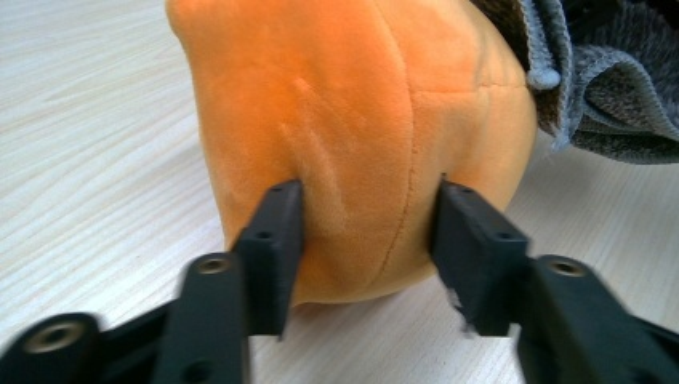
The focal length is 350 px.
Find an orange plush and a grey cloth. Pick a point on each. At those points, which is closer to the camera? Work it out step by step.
Orange plush: pixel (364, 95), depth: about 8.3 cm
Grey cloth: pixel (618, 53), depth: about 11.9 cm
Compare the depths: 8.3 < 11.9
Answer: orange plush
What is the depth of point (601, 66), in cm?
11.9
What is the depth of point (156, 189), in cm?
18.1
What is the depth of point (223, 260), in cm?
7.0
